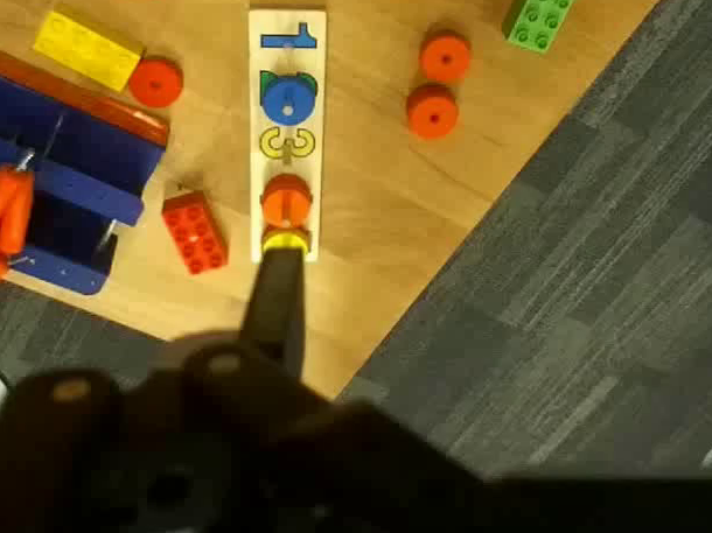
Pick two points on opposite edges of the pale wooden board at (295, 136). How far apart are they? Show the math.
Physical size: about 5.4 cm
Endpoints: (249, 136), (322, 136)
Apparent size = 322 - 249 = 73 px
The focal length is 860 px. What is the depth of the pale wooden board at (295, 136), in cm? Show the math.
Distance from the camera = focal length * physical size / apparent size = 860 * 5.4 / 73 = 63.6 cm
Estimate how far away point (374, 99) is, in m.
0.643
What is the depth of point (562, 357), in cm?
203.6
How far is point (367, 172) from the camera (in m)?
0.676
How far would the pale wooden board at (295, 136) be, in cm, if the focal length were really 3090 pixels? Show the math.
Distance from the camera = focal length * physical size / apparent size = 3090 * 5.4 / 73 = 228.6 cm
